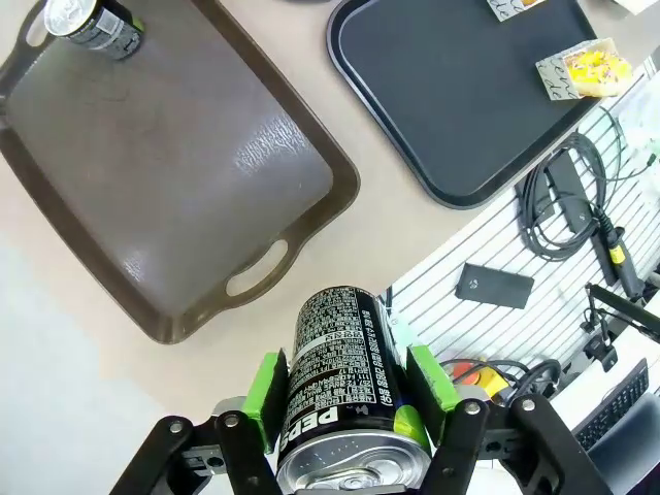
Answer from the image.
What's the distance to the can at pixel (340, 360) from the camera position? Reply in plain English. Its depth is about 12.4 centimeters.
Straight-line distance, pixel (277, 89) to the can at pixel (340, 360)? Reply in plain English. Somewhere around 29.8 centimeters.
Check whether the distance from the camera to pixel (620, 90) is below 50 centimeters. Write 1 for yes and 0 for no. 1
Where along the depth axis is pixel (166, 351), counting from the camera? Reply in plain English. Roughly 41.1 centimeters from the viewpoint.
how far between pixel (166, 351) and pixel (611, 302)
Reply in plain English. That's roughly 68.4 centimeters.
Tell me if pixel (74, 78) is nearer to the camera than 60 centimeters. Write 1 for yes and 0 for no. 1
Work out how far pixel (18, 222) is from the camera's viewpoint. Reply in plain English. It's roughly 32.7 centimeters from the lens.
